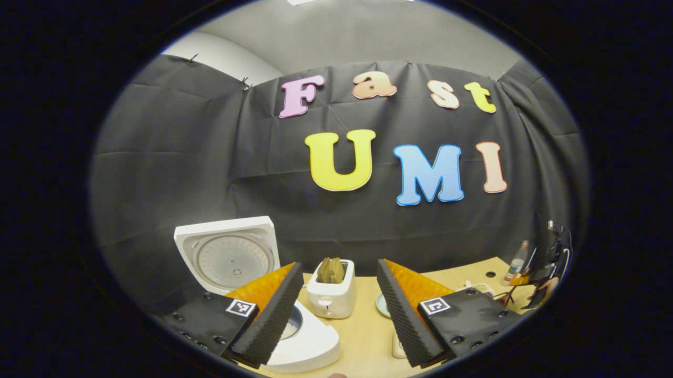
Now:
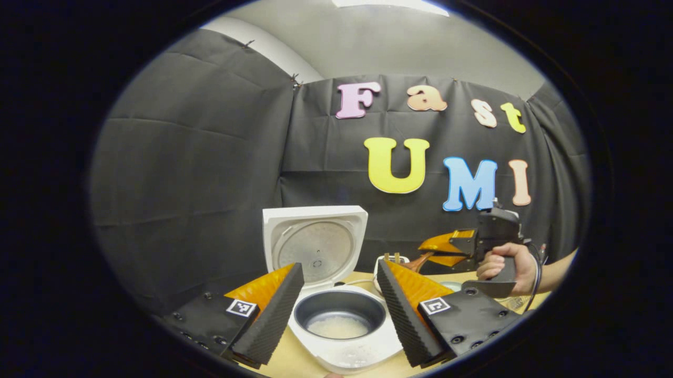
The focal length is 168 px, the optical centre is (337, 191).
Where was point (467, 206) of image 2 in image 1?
[426, 198]
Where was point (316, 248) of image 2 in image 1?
[229, 259]
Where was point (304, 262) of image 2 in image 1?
[223, 271]
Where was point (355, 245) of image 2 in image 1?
[271, 254]
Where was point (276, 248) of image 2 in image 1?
[194, 261]
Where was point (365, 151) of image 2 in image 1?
[307, 150]
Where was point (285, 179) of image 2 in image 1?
[236, 186]
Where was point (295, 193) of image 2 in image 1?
[247, 199]
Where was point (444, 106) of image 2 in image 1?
[393, 90]
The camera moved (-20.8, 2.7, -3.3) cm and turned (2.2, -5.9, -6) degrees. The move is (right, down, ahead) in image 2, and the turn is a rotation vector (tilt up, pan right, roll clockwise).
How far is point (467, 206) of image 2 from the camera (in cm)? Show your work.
Match in image 1: (426, 198)
Lens distortion: too large to triangulate
Estimated depth ~ 70.4 cm
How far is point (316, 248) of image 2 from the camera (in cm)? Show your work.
Match in image 1: (229, 259)
Lens distortion: too large to triangulate
Estimated depth ~ 38.7 cm
